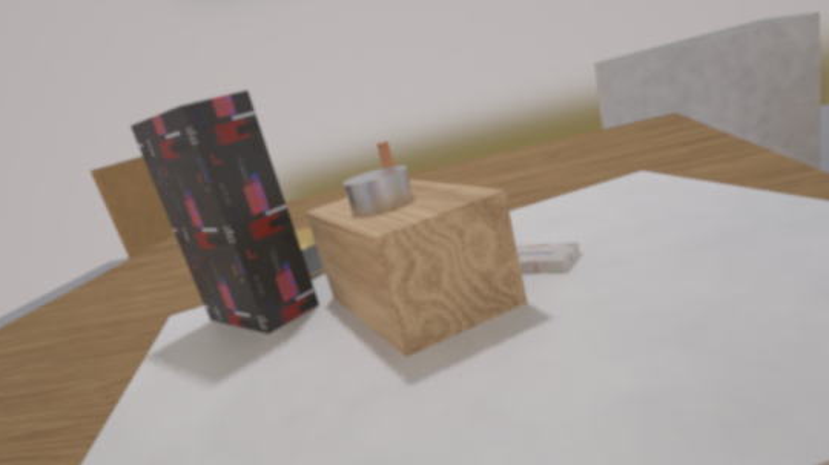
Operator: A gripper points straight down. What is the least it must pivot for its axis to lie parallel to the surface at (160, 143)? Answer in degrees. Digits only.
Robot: 0
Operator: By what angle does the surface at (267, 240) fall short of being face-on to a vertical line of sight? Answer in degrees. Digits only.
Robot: 90
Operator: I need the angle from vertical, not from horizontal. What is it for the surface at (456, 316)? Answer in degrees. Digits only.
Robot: 0
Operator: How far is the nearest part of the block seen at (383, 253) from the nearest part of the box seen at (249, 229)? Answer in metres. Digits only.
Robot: 0.013
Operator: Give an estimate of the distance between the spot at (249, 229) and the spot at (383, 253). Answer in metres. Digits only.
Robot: 0.140
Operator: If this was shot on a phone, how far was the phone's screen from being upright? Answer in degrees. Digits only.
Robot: 14
